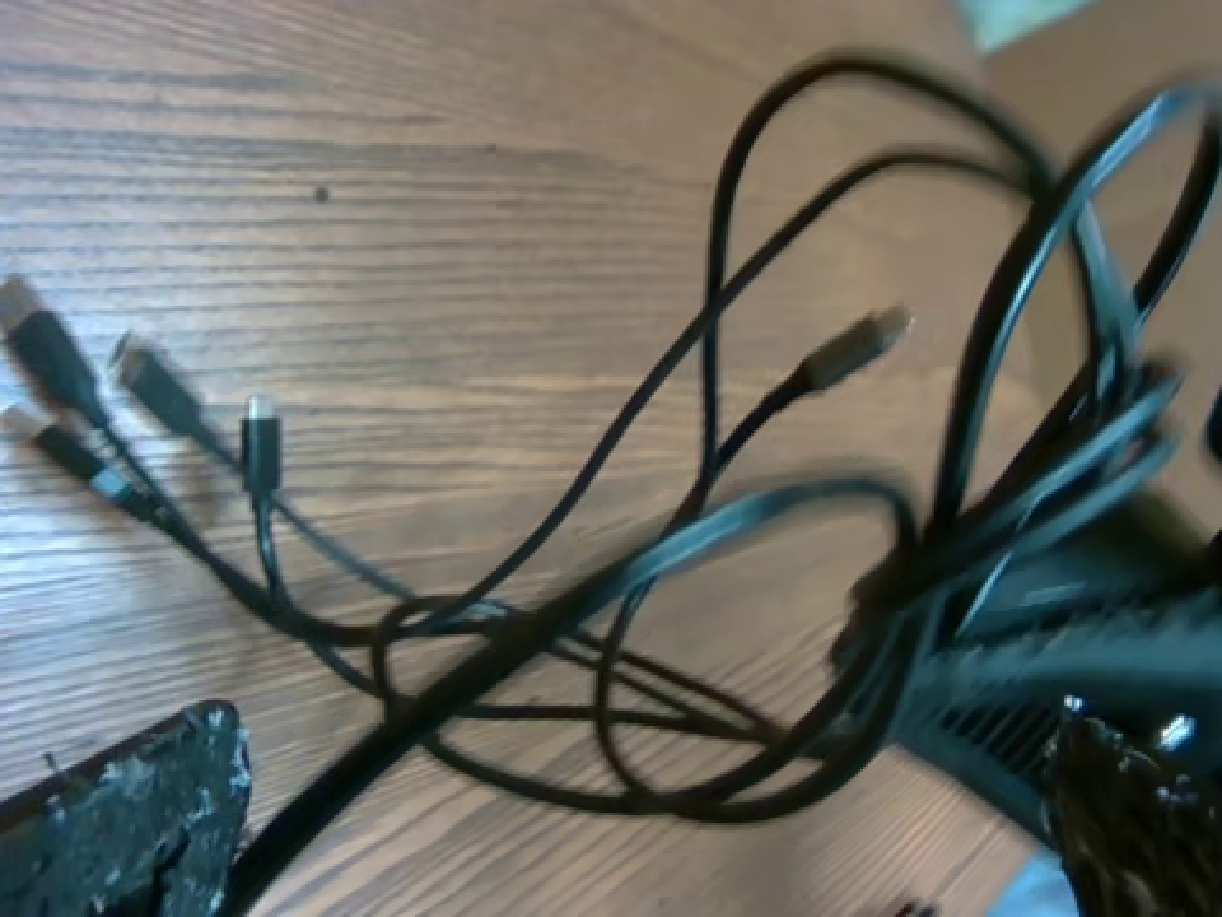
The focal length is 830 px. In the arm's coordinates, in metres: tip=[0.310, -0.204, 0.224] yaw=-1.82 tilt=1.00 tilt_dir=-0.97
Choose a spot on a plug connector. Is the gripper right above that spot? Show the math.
Plug connector: at (39, 342)
Going straight down, the gripper lands at: (117, 680)
Gap right in the image ≈ -0.035 m
Gap up in the image ≈ 0.101 m
Image right, in the arm's axes = (cos(yaw), sin(yaw)) = (cos(-1.82), sin(-1.82)) = (-0.247, -0.969)
Image up, in the arm's axes = (-sin(yaw), cos(yaw)) = (0.969, -0.247)
Move = gap right × image right + gap up × image up = -0.035 × (-0.247, -0.969) + 0.101 × (0.969, -0.247) = (0.107, 0.009) m
New position = tip + move = (0.310, -0.204) + (0.107, 0.009) = (0.417, -0.195) m
Length of the move = √(0.107² + 0.009²) = 0.107 m
Lined up (within 0.02 m)? 0.107 ≥ 0.02, so no
